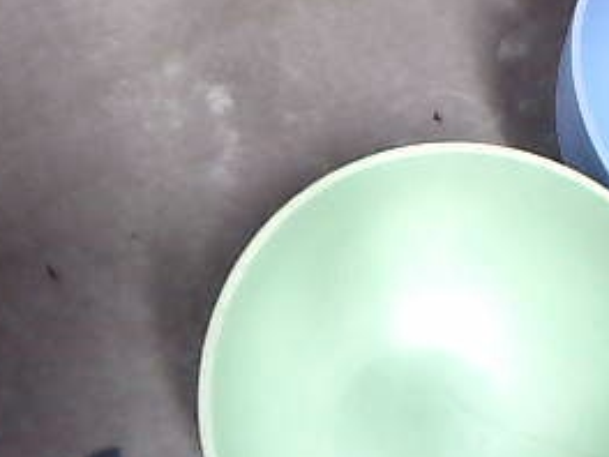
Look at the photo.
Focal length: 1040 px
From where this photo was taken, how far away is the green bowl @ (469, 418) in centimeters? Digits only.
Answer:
34.7
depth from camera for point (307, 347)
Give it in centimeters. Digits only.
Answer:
33.7
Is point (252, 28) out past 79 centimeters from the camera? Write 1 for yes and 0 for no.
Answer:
0
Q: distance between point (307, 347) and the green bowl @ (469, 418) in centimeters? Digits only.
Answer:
6.1
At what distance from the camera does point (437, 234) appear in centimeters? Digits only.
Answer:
33.6
